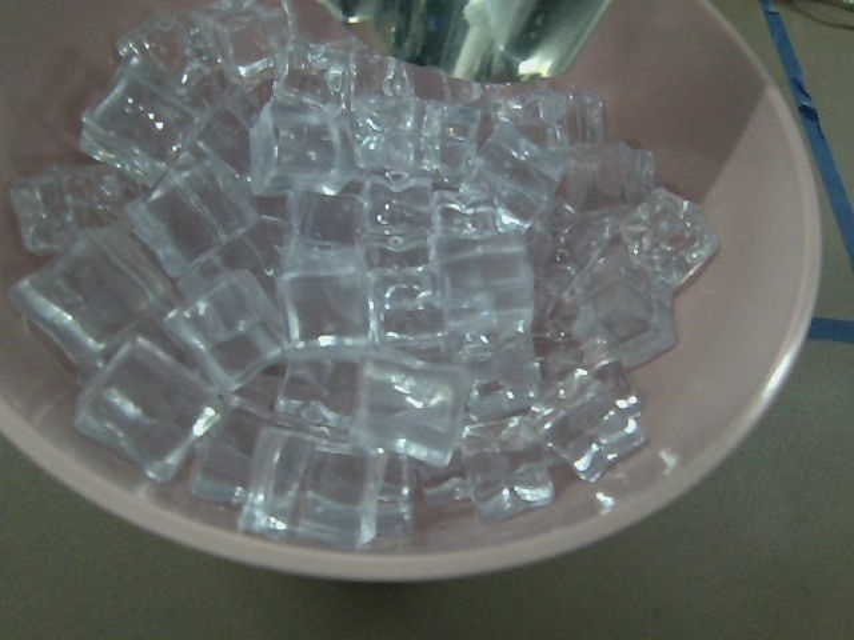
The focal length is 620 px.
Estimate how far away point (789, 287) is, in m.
0.146
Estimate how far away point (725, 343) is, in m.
0.158
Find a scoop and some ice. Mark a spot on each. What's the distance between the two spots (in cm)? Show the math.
Scoop: pixel (485, 40), depth ≈ 13.0 cm
Ice: pixel (147, 407), depth ≈ 13.2 cm
Difference across the image ≈ 10.5 cm
Depth difference = 13.2 − 13.0 = 0.2 cm
Distance = √(difference across the image² + depth difference²) = √(10.5² + 0.2²) = 10.5 cm
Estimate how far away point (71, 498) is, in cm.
18.4
